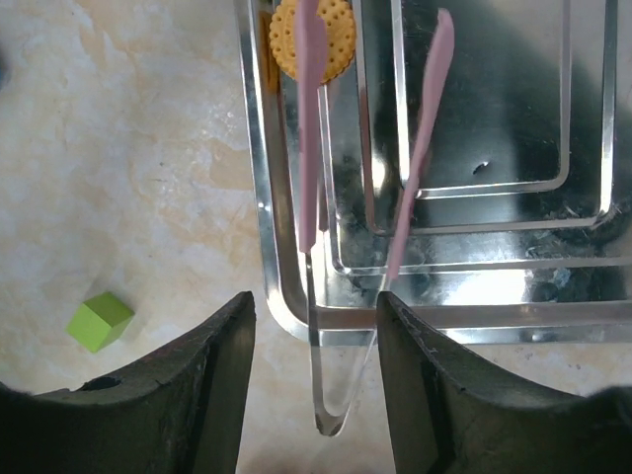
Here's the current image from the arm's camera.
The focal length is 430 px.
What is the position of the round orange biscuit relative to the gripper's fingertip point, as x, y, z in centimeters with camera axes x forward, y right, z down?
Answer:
[7.7, 0.9, -12.7]
